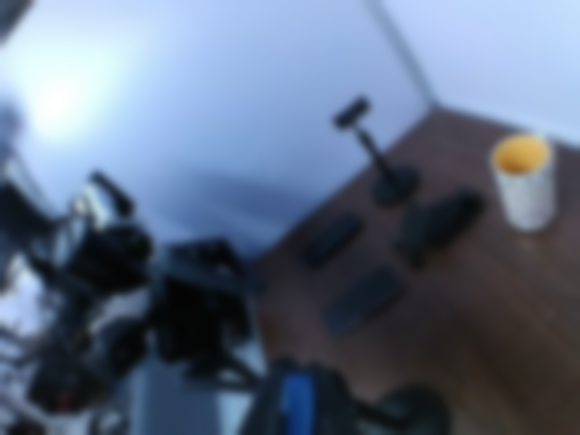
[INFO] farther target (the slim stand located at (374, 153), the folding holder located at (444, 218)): The slim stand.
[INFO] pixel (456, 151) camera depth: 598 millimeters.
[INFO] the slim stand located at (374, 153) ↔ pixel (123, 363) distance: 564 millimeters.
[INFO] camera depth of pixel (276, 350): 549 millimeters.
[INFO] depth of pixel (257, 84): 694 millimeters.
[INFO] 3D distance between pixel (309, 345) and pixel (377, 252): 210 millimeters.
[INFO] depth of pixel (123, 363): 178 millimeters.
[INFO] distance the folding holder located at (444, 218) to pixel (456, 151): 196 millimeters.
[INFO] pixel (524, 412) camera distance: 227 millimeters.
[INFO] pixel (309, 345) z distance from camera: 508 millimeters.
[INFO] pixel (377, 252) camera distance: 560 millimeters.
